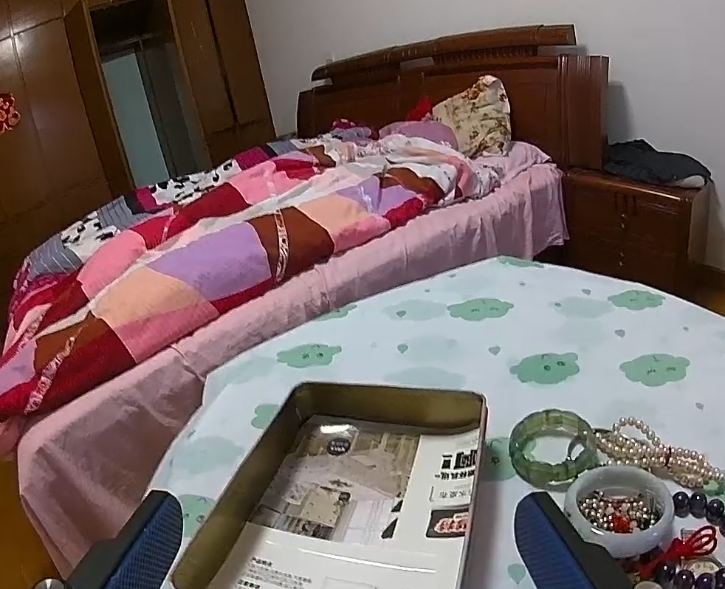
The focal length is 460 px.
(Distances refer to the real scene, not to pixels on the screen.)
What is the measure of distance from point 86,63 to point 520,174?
2776mm

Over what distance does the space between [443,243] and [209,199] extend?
68.0cm

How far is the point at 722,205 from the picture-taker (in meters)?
1.404

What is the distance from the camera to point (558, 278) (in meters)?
0.511

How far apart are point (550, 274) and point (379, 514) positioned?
1.223ft

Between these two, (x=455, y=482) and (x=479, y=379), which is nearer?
(x=455, y=482)

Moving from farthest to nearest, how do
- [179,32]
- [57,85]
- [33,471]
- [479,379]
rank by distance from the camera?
[179,32] > [57,85] > [33,471] > [479,379]

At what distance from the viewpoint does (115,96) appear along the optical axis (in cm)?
329.7

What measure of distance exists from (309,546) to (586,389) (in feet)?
0.840

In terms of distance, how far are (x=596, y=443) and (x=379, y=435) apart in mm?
166

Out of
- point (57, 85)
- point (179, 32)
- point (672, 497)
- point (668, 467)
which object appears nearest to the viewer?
point (672, 497)

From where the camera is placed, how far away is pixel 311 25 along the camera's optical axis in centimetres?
278.9

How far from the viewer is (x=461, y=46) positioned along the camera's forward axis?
1.914 m

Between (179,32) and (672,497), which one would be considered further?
(179,32)

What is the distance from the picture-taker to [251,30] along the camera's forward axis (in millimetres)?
3252

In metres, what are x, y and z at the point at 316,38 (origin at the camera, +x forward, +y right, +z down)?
(2.813, -0.298, -1.815)

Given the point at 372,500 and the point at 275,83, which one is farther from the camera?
the point at 275,83

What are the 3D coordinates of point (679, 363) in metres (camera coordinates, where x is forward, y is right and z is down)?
(0.342, 0.293, 0.050)

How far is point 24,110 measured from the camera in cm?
228.3

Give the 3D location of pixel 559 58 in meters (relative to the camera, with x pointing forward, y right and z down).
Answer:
(1.555, 0.791, -0.993)

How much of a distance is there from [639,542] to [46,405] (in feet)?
3.052

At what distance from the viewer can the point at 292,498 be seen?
29.3 centimetres

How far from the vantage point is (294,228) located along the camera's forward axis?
1106 millimetres
